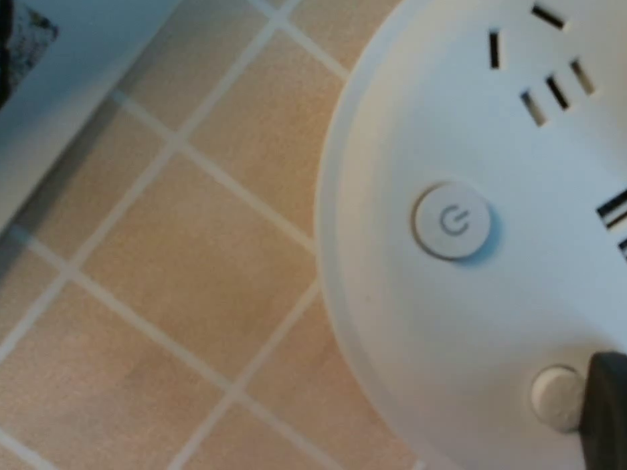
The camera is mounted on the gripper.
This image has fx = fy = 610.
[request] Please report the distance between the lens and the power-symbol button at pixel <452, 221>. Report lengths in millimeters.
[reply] 114 mm.
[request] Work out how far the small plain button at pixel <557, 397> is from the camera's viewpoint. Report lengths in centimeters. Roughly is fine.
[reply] Estimated at 12 cm.
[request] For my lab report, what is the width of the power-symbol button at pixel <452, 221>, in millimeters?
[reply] Around 15 mm, I'd say.
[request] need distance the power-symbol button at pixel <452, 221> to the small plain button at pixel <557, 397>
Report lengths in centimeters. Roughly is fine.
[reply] Close to 4 cm.
